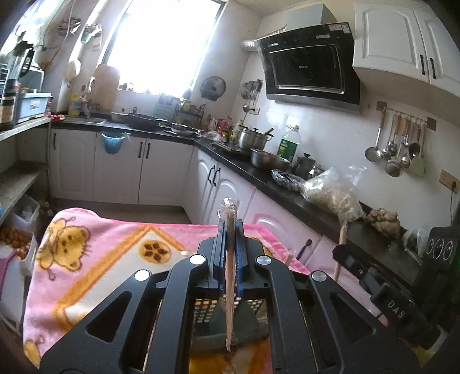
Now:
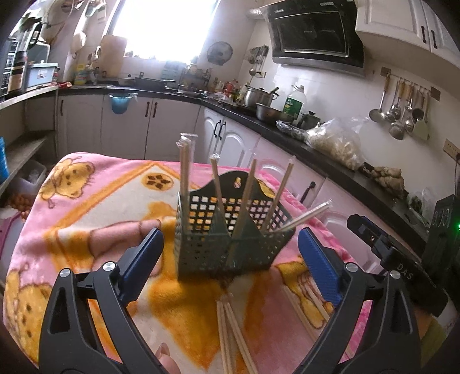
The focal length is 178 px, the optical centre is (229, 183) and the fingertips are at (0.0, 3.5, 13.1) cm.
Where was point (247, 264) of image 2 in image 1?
[247, 336]
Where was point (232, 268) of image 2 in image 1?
[233, 341]
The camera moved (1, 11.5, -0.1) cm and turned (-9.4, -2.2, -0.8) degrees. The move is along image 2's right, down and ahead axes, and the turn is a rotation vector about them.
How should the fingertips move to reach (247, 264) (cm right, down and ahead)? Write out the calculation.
Match in image 1: (247, 336)
Lens distortion: too large to triangulate
Estimated depth ~ 28.0 cm
Right of the camera ~ 3.0 cm
Down from the camera ~ 13.8 cm
Offset = (right, down, depth) - fingertips = (3.0, 13.8, 28.0) - (0.0, 3.5, 13.1) = (3.0, 10.3, 14.9) cm
Between the fingers? no
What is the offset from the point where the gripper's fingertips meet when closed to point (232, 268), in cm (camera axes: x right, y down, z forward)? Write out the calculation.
Match in image 1: (233, 341)
Lens distortion: too large to triangulate
Estimated depth ~ 27.5 cm
Right of the camera ~ 0.4 cm
Down from the camera ~ 14.4 cm
Offset = (right, down, depth) - fingertips = (0.4, 14.4, 27.5) - (0.0, 3.5, 13.1) = (0.4, 10.9, 14.4) cm
Between the fingers? no
